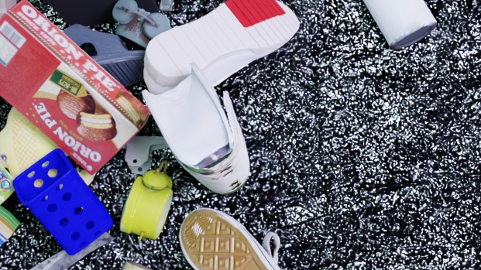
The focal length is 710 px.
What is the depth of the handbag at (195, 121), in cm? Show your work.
Edge pixels: (180, 81), (234, 191)
True span ≈ 16.1 cm
Span in pixels = √((234 - 180)² + (191 - 81)²) = 123 px
Distance from the camera = focal length · true span / span in pixels = 710 · 16.1 / 123 = 92.9 cm
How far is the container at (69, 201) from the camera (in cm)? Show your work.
Edge pixels: (32, 164), (91, 242)
True span ≈ 13.7 cm
Span in pixels = √((91 - 32)² + (242 - 164)²) = 98 px
Distance from the camera = focal length · true span / span in pixels = 710 · 13.7 / 98 = 99.3 cm
